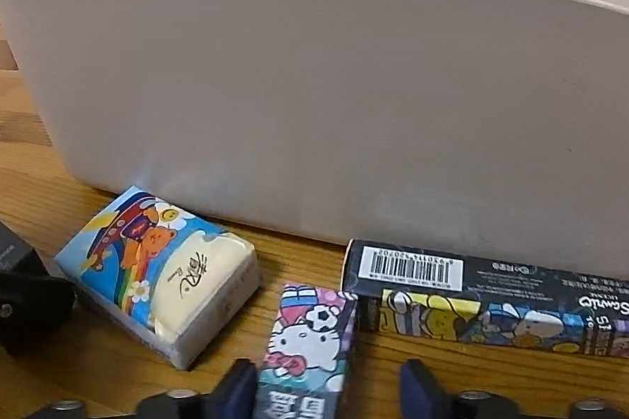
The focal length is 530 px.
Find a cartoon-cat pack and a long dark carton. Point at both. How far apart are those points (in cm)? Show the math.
Cartoon-cat pack: pixel (307, 362), depth ≈ 15.0 cm
Long dark carton: pixel (504, 303), depth ≈ 16.4 cm
Offset in the image plane ≈ 6.5 cm
Depth offset = 16.4 - 15.0 = 1.4 cm
Distance = √(offset in the image plane² + depth offset²) = √(6.5² + 1.4²) = 6.6 cm
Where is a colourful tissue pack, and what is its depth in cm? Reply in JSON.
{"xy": [161, 274], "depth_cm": 17.3}
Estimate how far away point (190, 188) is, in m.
0.194
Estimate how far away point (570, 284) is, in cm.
16.8
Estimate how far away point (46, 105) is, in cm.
18.5
